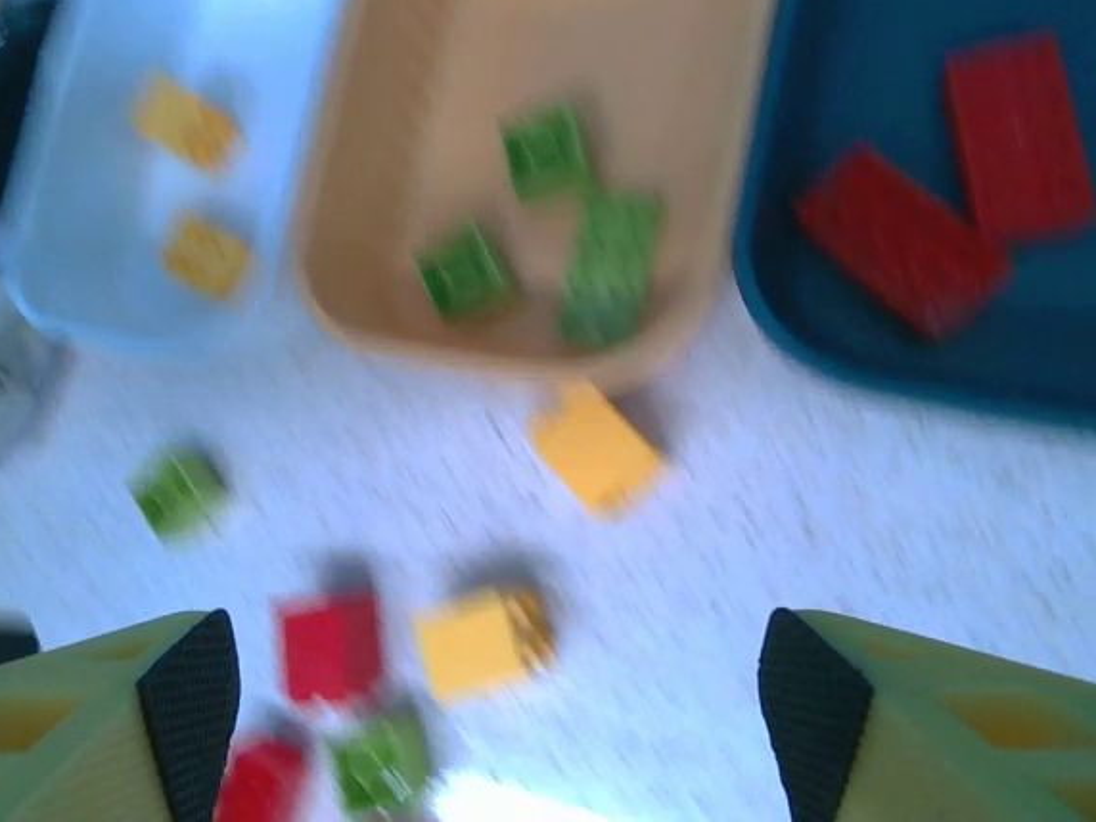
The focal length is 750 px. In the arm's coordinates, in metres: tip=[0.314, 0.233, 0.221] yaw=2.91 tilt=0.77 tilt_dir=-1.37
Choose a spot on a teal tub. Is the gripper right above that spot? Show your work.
Teal tub: pixel (868, 20)
Spot straight below the gripper: (702, 575)
Offset right in the picture ≈ 0.076 m
Offset up in the picture ≈ 0.203 m
Picture right, in the arm's axes = (cos(yaw), sin(yaw)) = (cos(2.91), sin(2.91)) = (-0.973, 0.230)
Picture up, in the arm's axes = (-sin(yaw), cos(yaw)) = (-0.230, -0.973)
Move = offset right * picture right + offset up * picture up = 0.076 * (-0.973, 0.230) + 0.203 * (-0.230, -0.973) = (-0.121, -0.180) m
New position = tip + move = (0.314, 0.233) + (-0.121, -0.180) = (0.193, 0.053) m
Length of the move = sqrt((-0.121)^2 + (-0.180)^2) = 0.217 m
Lined up (within 0.02 m)? 0.217 >= 0.02, so no
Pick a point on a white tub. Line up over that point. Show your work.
White tub: pixel (236, 20)
Spot straight below the gripper: (702, 575)
Offset right in the picture ≈ -0.227 m
Offset up in the picture ≈ 0.293 m
Picture right, in the arm's axes = (cos(yaw), sin(yaw)) = (cos(2.91), sin(2.91)) = (-0.973, 0.230)
Picture up, in the arm's axes = (-sin(yaw), cos(yaw)) = (-0.230, -0.973)
Move = offset right * picture right + offset up * picture up = -0.227 * (-0.973, 0.230) + 0.293 * (-0.230, -0.973) = (0.153, -0.337) m
New position = tip + move = (0.314, 0.233) + (0.153, -0.337) = (0.467, -0.104) m
Length of the move = sqrt(0.153^2 + (-0.337)^2) = 0.370 m
Lined up before the move (within 0.02 m)? 0.370 >= 0.02, so no
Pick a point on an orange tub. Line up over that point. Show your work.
Orange tub: pixel (543, 20)
Spot straight below the gripper: (702, 575)
Offset right in the picture ≈ -0.052 m
Offset up in the picture ≈ 0.241 m
Picture right, in the arm's axes = (cos(yaw), sin(yaw)) = (cos(2.91), sin(2.91)) = (-0.973, 0.230)
Picture up, in the arm's axes = (-sin(yaw), cos(yaw)) = (-0.230, -0.973)
Move = offset right * picture right + offset up * picture up = -0.052 * (-0.973, 0.230) + 0.241 * (-0.230, -0.973) = (-0.005, -0.246) m
New position = tip + move = (0.314, 0.233) + (-0.005, -0.246) = (0.309, -0.013) m
Length of the move = sqrt((-0.005)^2 + (-0.246)^2) = 0.246 m
Lined up before the move (within 0.02 m)? 0.246 >= 0.02, so no
